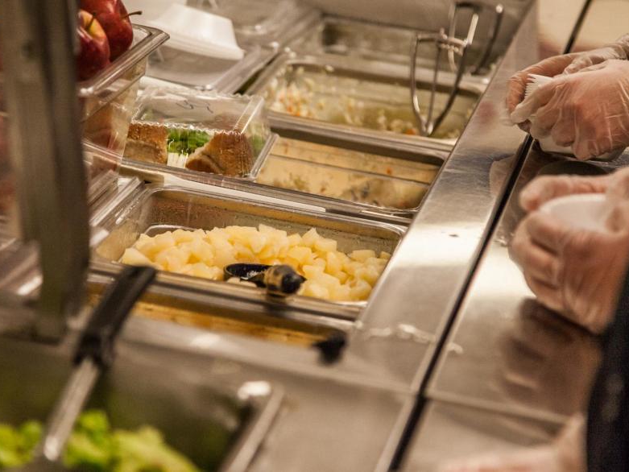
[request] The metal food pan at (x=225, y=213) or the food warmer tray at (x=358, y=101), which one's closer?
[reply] the metal food pan
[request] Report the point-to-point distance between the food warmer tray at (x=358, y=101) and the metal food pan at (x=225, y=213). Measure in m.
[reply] 0.51 m
